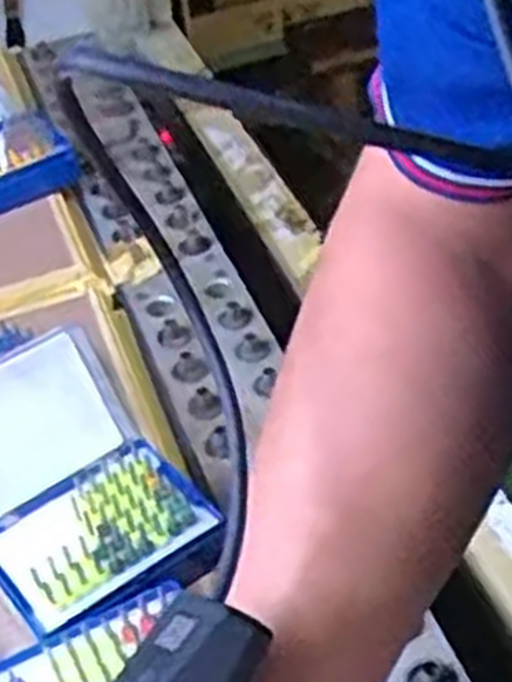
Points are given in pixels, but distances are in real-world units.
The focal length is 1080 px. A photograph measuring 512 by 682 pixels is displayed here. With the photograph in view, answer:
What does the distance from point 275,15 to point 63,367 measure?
2.268 meters

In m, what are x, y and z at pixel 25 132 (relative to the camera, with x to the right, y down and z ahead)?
(-0.176, -0.159, 0.833)

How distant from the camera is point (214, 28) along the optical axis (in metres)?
2.534

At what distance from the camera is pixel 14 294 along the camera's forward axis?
2.406 feet

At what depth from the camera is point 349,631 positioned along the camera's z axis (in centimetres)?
33.1

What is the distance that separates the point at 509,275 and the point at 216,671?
0.590ft

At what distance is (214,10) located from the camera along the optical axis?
2.502 meters

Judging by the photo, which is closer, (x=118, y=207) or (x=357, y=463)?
(x=357, y=463)

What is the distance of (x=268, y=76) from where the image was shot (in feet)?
9.484

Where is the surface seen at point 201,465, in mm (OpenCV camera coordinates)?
(-32, 72, 622)

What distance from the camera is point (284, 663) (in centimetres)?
31.9

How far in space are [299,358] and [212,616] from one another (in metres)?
0.114

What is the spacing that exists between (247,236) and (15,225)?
0.321 meters

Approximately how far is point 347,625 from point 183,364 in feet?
1.178

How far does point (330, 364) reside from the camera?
14.43 inches

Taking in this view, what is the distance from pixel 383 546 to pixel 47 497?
0.264 m

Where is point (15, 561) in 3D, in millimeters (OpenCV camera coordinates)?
(-116, 107, 515)

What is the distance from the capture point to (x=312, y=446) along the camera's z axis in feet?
1.165

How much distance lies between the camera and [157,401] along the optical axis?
652 mm
